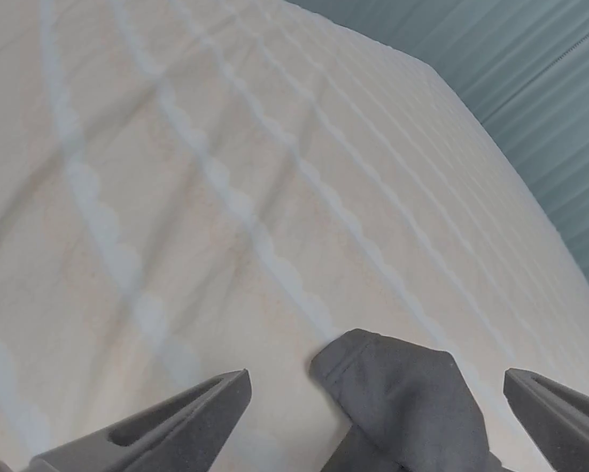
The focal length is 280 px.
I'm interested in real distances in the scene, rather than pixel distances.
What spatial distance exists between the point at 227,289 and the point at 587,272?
174.3 centimetres

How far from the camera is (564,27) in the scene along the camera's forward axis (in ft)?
2.136

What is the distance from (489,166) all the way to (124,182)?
75.5 cm

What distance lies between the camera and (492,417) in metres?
0.172

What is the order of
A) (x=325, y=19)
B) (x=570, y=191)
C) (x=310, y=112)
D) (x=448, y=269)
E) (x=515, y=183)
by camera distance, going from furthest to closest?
(x=570, y=191)
(x=515, y=183)
(x=325, y=19)
(x=310, y=112)
(x=448, y=269)

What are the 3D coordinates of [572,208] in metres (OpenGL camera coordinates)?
(1.336, 0.151, -0.903)

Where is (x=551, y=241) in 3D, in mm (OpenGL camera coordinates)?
(775, -14, -606)

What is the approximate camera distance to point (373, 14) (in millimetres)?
1300

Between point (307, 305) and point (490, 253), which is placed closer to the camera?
point (307, 305)

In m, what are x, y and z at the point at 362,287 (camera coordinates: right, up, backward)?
(0.047, -0.037, -0.193)

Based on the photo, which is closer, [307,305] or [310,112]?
[307,305]

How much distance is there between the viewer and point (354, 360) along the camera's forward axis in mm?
145

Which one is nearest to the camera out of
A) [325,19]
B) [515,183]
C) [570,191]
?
[325,19]

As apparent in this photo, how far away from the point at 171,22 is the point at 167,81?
0.113m

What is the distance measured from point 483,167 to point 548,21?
3.427 feet

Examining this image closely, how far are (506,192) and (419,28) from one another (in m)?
1.166

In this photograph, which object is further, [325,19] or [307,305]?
[325,19]

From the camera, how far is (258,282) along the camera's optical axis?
6.37 inches

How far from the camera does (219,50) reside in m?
0.262

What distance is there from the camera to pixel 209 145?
0.644ft

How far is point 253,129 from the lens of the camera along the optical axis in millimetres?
225

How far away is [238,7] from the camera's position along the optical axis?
34.0 cm
